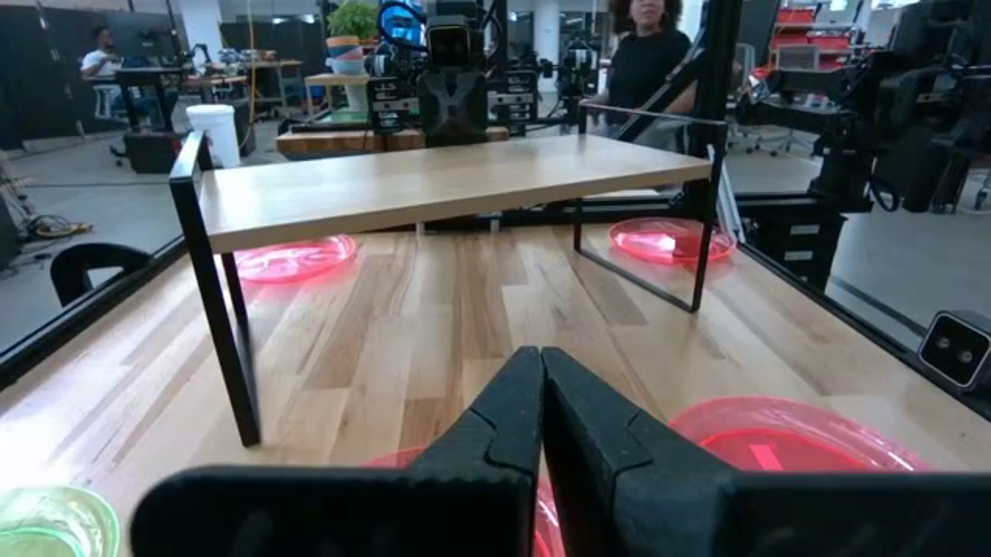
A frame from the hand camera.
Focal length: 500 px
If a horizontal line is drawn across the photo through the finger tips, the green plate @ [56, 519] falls below it.
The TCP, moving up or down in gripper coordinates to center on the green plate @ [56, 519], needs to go 168 mm down.
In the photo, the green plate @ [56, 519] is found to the left of the gripper.
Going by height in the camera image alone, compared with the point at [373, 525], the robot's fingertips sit higher.
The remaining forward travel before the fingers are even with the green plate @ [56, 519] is 123 mm.
